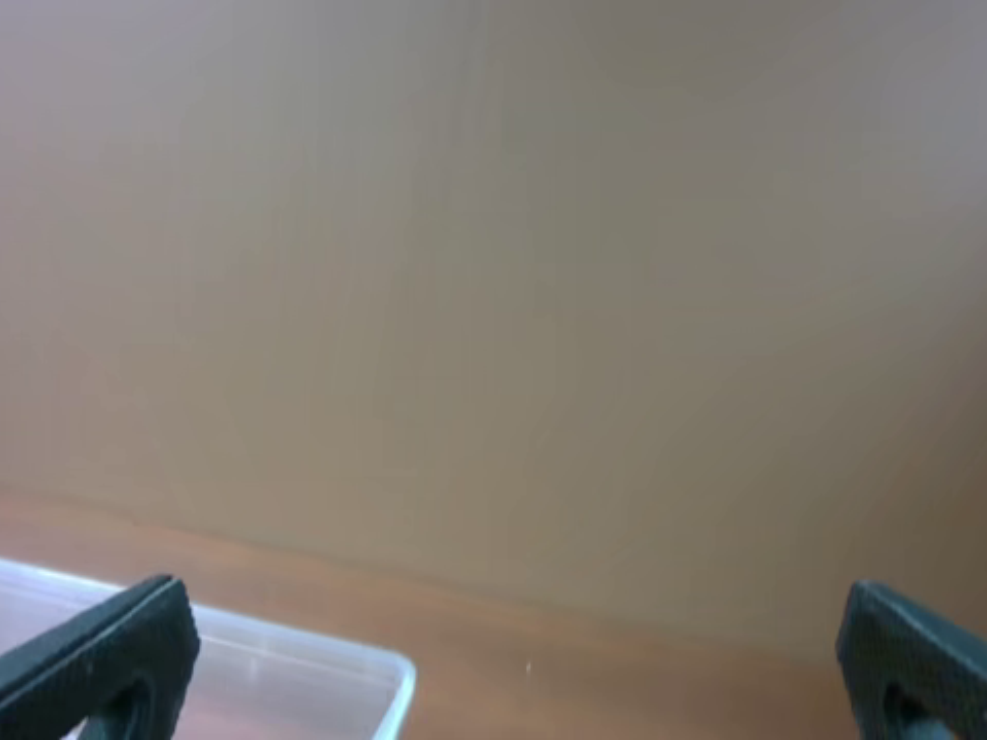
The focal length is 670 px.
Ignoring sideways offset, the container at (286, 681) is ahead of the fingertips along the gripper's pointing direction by 19.1 cm.
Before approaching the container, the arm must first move 13.2 cm left and 24.2 cm down.
